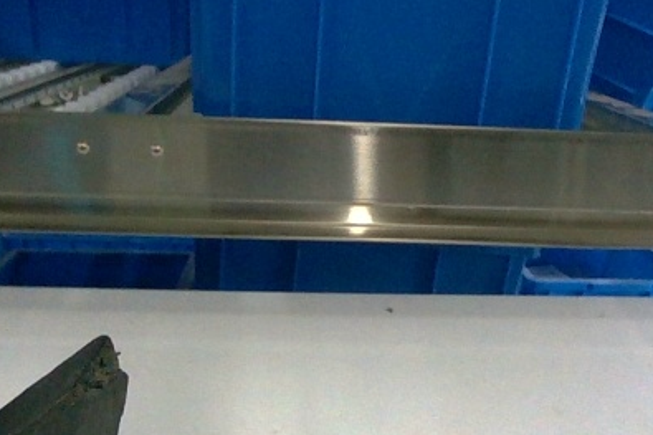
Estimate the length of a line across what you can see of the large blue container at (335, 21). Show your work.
Physical size ≈ 31.7 cm
Endpoints: (194, 12), (595, 39)
Apparent size = √((595 − 194)² + (39 − 12)²) = 402 px
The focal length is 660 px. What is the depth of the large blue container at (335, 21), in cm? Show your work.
Depth = focal length × physical size ÷ apparent size = 660 × 31.7 ÷ 402 = 52.0 cm
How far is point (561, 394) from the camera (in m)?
0.514
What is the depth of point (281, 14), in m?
0.505
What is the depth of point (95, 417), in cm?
8.8
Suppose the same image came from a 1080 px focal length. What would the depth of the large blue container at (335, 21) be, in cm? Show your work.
Depth = focal length × physical size ÷ apparent size = 1080 × 31.7 ÷ 402 = 85.2 cm
